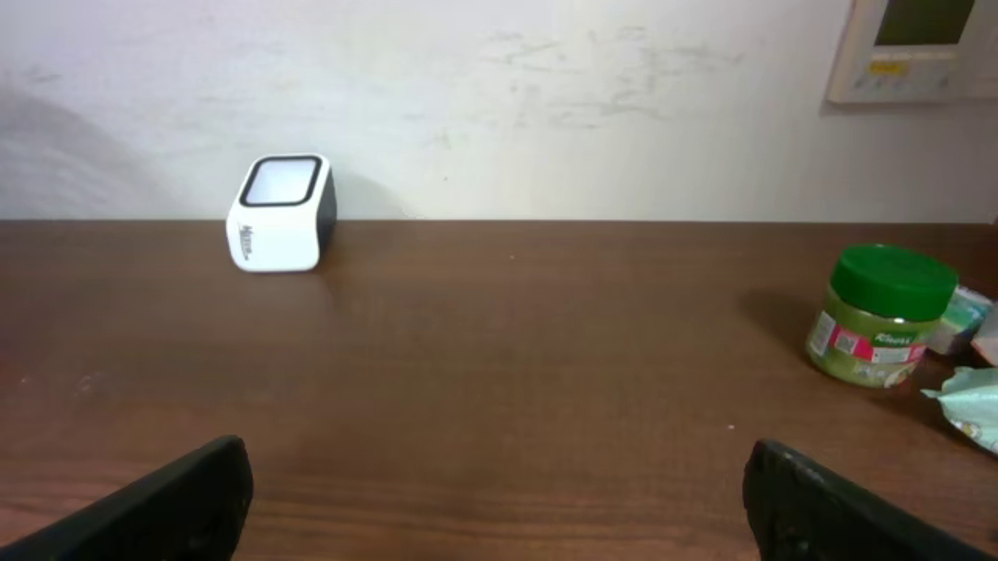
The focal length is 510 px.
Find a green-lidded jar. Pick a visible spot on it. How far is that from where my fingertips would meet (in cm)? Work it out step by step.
Where the fingertips would meet: pixel (493, 464), depth ~ 9.5 cm
Green-lidded jar: pixel (892, 287), depth ~ 31.7 cm
Forward = object depth - fingertip depth = 31.7 - 9.5 = 22.2 cm
Right of the fingertips ~ 25.2 cm
Down from the fingertips ~ -2.9 cm
Straight-line distance = sqrt(forward**2 + right**2 + down**2) = sqrt(22.2**2 + 25.2**2 + (-2.9)**2) = 33.7 cm
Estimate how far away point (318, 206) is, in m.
0.51
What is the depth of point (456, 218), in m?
0.63
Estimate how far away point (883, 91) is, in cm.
52.8
